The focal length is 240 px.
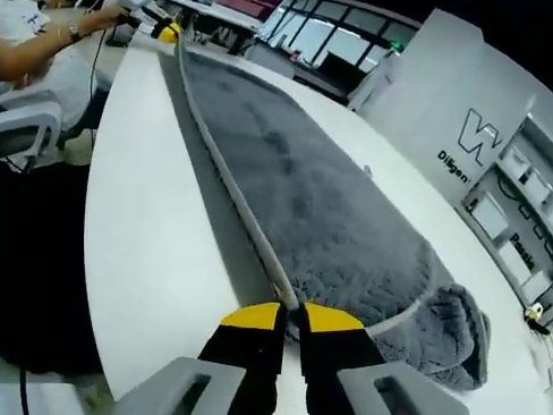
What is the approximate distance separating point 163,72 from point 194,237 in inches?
12.57

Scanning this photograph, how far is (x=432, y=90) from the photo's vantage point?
2116mm

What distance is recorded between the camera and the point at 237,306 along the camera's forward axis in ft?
0.41

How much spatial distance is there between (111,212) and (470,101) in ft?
10.06

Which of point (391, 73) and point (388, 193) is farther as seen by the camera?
point (391, 73)

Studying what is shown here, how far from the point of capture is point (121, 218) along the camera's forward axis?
123 millimetres

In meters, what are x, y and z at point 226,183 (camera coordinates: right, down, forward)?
(-0.039, -0.019, 0.185)

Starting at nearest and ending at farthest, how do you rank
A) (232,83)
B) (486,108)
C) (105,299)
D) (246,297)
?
(105,299) → (246,297) → (232,83) → (486,108)

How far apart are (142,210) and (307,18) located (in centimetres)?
594.2

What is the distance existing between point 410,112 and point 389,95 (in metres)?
0.34

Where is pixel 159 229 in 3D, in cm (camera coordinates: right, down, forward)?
(-7.1, 1.4, 13.3)

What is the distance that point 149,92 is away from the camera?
0.24 meters

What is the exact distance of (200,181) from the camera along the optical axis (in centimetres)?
18.4

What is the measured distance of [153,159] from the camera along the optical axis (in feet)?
0.57

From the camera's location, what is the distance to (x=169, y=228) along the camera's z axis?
0.454 ft

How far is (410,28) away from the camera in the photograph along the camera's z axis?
262.0 cm

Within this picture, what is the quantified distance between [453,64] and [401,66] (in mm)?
685

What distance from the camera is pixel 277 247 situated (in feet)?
0.55

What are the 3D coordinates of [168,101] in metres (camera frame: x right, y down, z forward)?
(-0.133, -0.126, 0.251)

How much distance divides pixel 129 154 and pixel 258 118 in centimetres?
21.8

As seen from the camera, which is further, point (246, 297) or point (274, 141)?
point (274, 141)

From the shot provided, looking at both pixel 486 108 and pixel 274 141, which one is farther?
pixel 486 108

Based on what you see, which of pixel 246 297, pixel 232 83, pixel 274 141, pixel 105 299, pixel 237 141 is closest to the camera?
pixel 105 299
